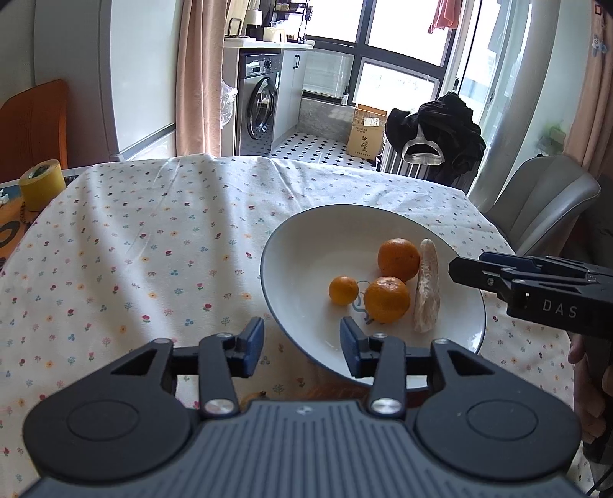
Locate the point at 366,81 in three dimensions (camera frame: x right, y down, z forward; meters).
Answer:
(0.614, -1.671, 2.322)

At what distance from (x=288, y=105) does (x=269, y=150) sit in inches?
19.99

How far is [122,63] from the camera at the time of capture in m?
0.589

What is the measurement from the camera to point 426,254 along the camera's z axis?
0.824 feet

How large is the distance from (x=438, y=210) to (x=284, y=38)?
5.871 feet

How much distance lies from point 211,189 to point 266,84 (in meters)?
1.633

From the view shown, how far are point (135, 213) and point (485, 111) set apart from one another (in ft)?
5.375

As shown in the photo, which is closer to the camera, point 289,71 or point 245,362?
point 245,362

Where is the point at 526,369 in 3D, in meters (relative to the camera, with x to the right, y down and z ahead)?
(0.239, 0.122, 0.216)

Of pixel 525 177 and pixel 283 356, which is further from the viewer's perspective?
pixel 525 177

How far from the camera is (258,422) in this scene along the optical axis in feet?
0.177

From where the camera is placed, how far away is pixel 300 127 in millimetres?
2670

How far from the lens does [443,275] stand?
0.889 feet

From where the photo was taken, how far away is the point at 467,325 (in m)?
0.218

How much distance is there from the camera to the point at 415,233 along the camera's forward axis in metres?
0.298

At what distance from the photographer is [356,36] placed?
2.021 metres

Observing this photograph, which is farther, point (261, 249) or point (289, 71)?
point (289, 71)

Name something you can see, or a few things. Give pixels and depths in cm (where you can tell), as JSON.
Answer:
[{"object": "peeled pomelo segment", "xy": [426, 293], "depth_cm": 23.2}, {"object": "grey chair", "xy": [536, 207], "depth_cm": 82.7}, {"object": "yellow tape roll", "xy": [40, 184]}, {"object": "white bowl", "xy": [307, 238], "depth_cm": 27.5}, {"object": "little orange fruit", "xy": [253, 397]}]
